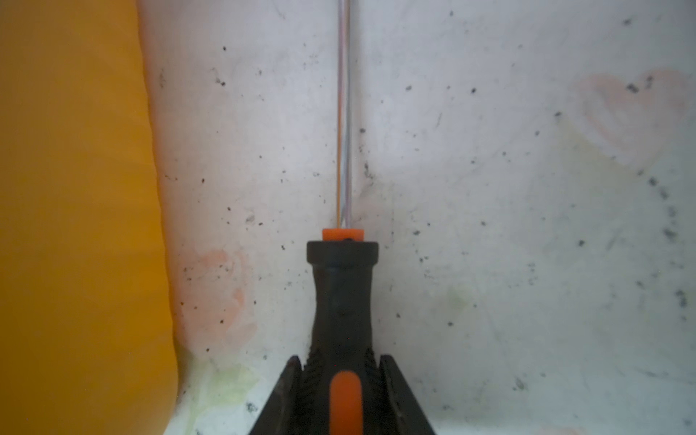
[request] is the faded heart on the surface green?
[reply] No, it's pinkish
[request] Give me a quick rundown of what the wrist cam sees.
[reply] A screwdriver with a black and orange handle points away from the camera, with dark gripper fingers around its handle at the bottom edge. The surface behind it is whitish with dark specks and faint coloured marks, including a pinkish heart. A smooth yellow-orange object fills the left side.
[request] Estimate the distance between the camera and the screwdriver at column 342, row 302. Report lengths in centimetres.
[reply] 7.9 cm
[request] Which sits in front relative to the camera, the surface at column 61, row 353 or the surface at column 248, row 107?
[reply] the surface at column 61, row 353
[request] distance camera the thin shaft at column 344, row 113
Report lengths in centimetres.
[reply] 10.1 cm
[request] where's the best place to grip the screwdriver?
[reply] Around the handle, not the metal shaft
